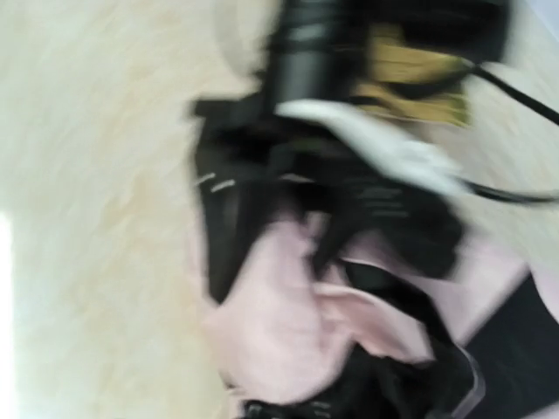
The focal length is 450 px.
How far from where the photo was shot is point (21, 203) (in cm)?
25.4

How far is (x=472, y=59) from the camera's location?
7.51 inches

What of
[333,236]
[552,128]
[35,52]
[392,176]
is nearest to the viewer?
[392,176]

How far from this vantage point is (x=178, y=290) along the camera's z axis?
0.254 meters

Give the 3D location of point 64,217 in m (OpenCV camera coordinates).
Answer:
(-0.129, 0.005, 0.257)

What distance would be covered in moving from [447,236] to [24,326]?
216 millimetres

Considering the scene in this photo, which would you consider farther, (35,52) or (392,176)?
(35,52)

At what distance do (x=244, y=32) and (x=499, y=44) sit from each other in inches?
10.11

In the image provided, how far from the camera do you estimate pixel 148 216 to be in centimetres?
27.2

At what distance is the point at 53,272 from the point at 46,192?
55mm

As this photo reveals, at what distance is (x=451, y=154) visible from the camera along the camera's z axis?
369 millimetres

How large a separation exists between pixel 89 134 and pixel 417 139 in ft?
0.853

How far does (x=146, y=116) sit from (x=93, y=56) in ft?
0.254

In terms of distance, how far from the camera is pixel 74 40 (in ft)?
1.093

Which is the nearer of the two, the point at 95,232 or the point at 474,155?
the point at 95,232

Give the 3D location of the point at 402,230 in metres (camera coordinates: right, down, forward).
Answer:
(0.041, 0.007, 0.140)

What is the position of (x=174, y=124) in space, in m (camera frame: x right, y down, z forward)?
(-0.072, -0.061, 0.313)

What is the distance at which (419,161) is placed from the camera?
154 millimetres

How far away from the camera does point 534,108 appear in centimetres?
44.5

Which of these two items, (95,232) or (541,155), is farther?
(541,155)

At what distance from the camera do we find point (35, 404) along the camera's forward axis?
202mm

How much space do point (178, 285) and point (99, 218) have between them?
0.065m

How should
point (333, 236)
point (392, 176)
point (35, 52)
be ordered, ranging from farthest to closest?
point (35, 52)
point (333, 236)
point (392, 176)
